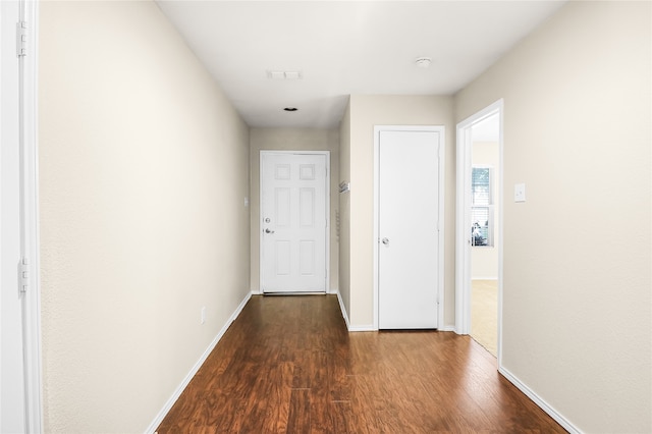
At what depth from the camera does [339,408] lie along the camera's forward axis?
7.39 ft

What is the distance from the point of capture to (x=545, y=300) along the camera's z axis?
230 cm

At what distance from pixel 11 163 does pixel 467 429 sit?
2.37 meters

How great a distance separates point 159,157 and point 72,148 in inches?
30.4

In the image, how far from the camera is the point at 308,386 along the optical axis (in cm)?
253

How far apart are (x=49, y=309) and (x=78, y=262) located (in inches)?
8.1

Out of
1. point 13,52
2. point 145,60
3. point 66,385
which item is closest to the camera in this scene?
point 13,52

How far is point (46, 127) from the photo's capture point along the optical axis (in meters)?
1.19

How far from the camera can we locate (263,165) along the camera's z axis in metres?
5.39

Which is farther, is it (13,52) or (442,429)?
(442,429)

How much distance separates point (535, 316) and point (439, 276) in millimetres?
1407

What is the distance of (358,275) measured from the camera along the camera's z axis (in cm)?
374

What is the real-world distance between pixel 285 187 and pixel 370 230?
2059 millimetres

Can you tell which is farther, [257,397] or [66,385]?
[257,397]

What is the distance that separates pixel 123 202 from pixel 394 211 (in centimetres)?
263

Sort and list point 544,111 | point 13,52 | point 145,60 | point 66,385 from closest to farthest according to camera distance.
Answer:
1. point 13,52
2. point 66,385
3. point 145,60
4. point 544,111

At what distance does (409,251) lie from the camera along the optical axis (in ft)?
12.4

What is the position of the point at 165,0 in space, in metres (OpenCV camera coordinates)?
(-0.89, -1.20, 2.03)

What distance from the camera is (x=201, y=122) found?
9.50ft

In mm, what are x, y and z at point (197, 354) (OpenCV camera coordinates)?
(-980, 1042, 2785)

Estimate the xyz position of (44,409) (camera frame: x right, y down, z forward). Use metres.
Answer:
(-0.91, 0.62, 1.19)

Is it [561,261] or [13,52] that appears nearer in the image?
[13,52]

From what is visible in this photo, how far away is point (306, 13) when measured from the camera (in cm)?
218
